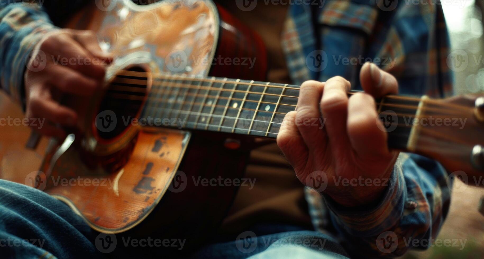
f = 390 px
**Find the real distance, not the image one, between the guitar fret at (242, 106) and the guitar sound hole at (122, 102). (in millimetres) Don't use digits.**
two hundred twelve millimetres

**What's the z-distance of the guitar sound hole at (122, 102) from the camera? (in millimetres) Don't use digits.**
five hundred one millimetres

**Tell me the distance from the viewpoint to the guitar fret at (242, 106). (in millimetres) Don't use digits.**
three hundred fifty-seven millimetres

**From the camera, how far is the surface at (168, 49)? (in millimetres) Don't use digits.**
four hundred seventy-eight millimetres

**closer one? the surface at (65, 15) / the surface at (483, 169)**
the surface at (483, 169)

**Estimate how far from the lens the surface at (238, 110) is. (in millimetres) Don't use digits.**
three hundred fifty-nine millimetres

